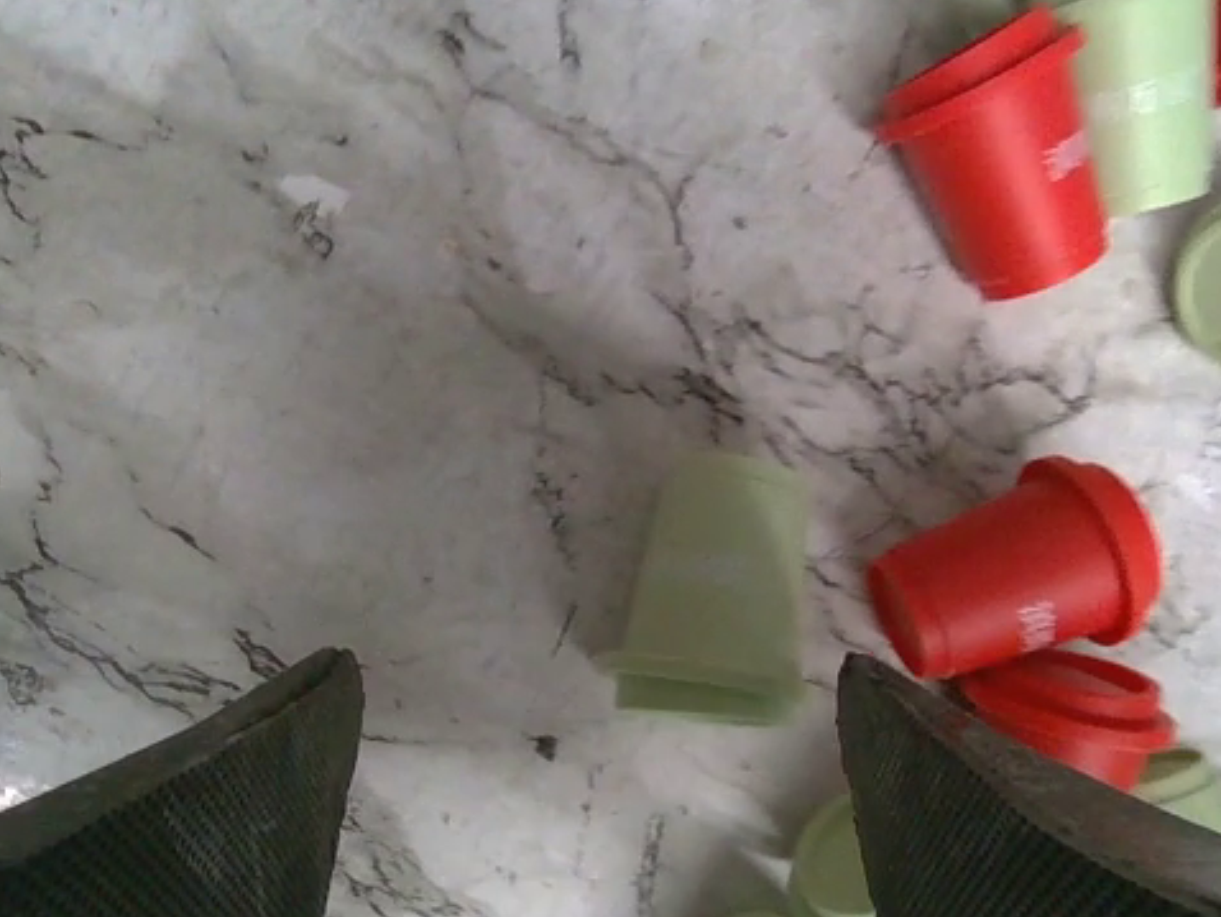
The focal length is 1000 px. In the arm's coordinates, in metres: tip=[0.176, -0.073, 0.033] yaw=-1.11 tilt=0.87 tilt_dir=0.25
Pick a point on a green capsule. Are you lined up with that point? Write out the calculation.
Green capsule: at (716, 588)
Where the gripper would land if lowered vertically: (531, 647)
Gap right in the image ≈ 0.026 m
Gap up in the image ≈ 0.012 m
Image right, in the arm's axes = (cos(yaw), sin(yaw)) = (cos(-1.11), sin(-1.11)) = (0.445, -0.896)
Image up, in the arm's axes = (-sin(yaw), cos(yaw)) = (0.896, 0.445)
Move = gap right × image right + gap up × image up = 0.026 × (0.445, -0.896) + 0.012 × (0.896, 0.445) = (0.022, -0.018) m
New position = tip + move = (0.176, -0.073) + (0.022, -0.018) = (0.198, -0.091) m
Length of the move = √(0.022² + (-0.018)²) = 0.028 m
Lined up (within 0.02 m)? 0.028 ≥ 0.02, so no
